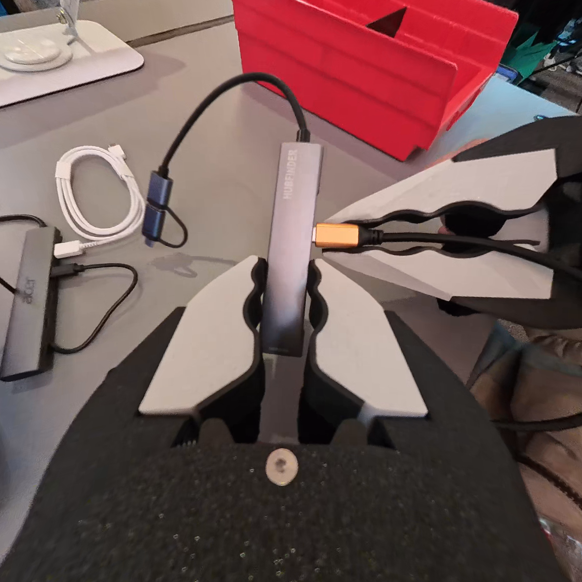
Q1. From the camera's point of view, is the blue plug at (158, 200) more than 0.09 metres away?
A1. yes

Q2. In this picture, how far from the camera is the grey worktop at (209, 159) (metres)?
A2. 0.285 metres

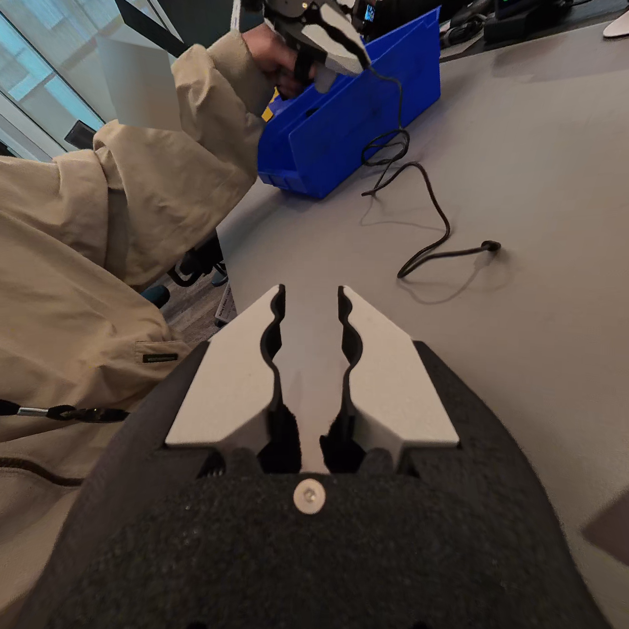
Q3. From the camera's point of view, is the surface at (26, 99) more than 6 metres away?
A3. no

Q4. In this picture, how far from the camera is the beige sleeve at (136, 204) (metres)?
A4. 0.354 metres

